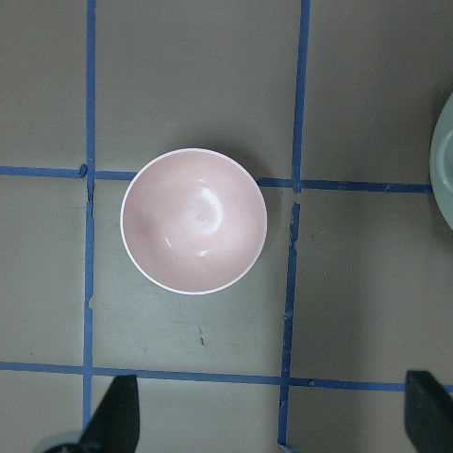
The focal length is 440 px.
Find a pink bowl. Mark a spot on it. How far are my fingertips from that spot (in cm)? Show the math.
Where the fingertips would meet: pixel (268, 384), depth ~ 16.0 cm
Pink bowl: pixel (195, 221), depth ~ 50.5 cm
Ahead = object depth - fingertip depth = 50.5 - 16.0 = 34.5 cm
Right of the fingertips ~ -5.9 cm
Down from the fingertips ~ -6.4 cm
Total distance = sqrt(ahead**2 + right**2 + down**2) = sqrt(34.5**2 + (-5.9)**2 + (-6.4)**2) = 35.6 cm
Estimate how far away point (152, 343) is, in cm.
52.9
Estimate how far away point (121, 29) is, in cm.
49.3
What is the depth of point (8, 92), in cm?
50.2
